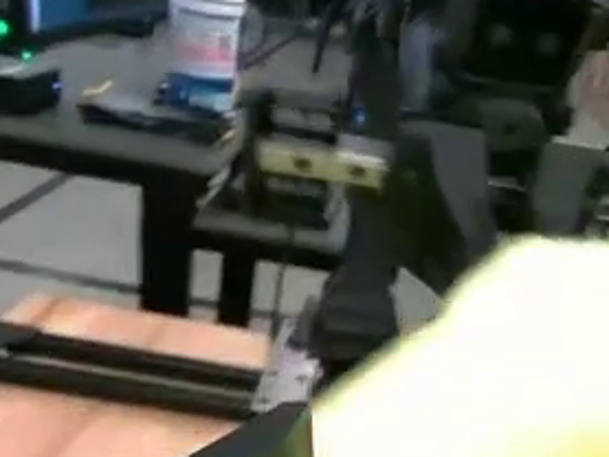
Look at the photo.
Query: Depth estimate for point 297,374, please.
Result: 77.5 centimeters
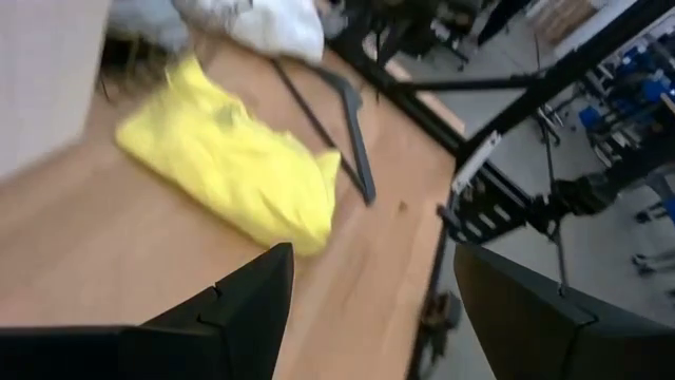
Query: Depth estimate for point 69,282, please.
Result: 29.7 centimeters
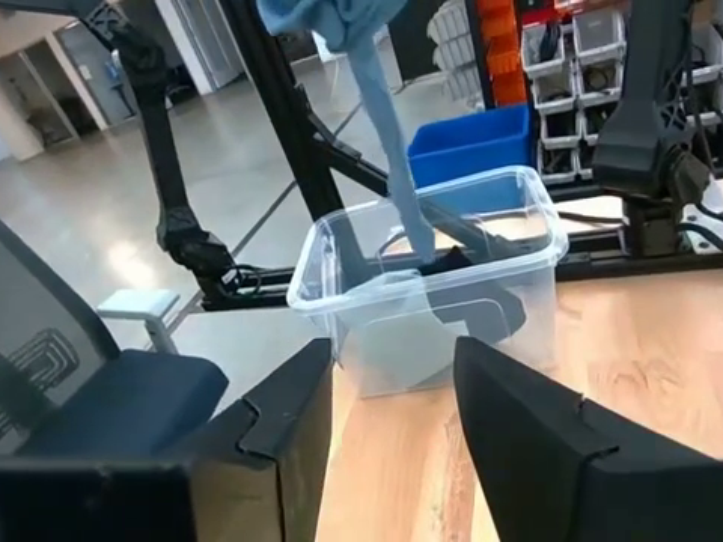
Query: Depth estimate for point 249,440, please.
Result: 6.1 centimeters
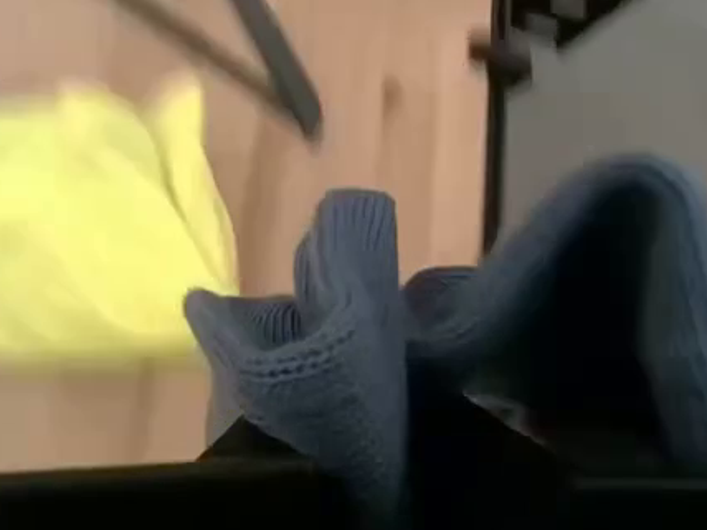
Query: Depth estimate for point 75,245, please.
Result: 26.4 centimeters
